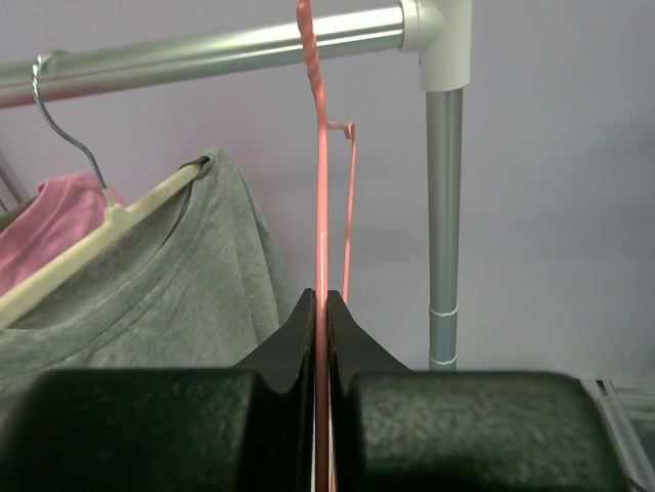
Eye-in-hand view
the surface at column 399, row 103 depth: 0.409 metres
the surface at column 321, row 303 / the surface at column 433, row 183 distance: 0.147 metres
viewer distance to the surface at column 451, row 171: 0.237 metres
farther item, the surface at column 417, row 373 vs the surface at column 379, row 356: the surface at column 379, row 356
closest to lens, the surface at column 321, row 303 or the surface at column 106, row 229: the surface at column 321, row 303
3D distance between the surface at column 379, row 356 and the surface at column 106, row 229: 0.187 metres
